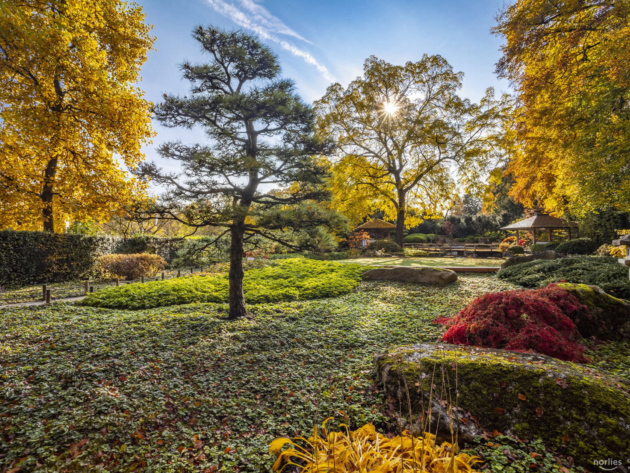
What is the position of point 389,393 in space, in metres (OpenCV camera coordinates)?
(0.78, 1.65, 2.79)

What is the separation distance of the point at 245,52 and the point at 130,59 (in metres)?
6.96

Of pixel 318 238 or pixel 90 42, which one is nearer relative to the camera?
pixel 318 238

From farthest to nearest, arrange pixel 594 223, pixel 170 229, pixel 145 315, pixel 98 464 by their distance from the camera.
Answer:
pixel 170 229, pixel 594 223, pixel 145 315, pixel 98 464

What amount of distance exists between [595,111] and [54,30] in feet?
43.5

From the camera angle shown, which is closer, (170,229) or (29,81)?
(29,81)

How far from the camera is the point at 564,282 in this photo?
6421 mm

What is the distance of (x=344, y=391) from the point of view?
3037 mm

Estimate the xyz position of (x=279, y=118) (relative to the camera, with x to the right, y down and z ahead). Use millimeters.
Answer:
(-733, -2403, 5383)

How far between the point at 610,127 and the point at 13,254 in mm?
17943

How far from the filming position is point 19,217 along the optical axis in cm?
738

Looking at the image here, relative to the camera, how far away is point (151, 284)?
8.80m

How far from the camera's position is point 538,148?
38.9 ft

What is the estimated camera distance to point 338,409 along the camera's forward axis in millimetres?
2740

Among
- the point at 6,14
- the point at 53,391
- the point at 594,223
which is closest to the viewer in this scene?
the point at 53,391

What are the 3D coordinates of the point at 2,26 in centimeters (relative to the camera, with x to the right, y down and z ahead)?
(-509, -342, 426)

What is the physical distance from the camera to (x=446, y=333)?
4.31 meters

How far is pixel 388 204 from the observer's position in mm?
20040

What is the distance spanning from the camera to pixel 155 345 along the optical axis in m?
4.36

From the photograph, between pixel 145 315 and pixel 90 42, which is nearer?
pixel 145 315

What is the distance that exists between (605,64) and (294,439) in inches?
499

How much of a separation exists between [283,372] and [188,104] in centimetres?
502

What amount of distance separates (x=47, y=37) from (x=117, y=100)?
2.47 meters
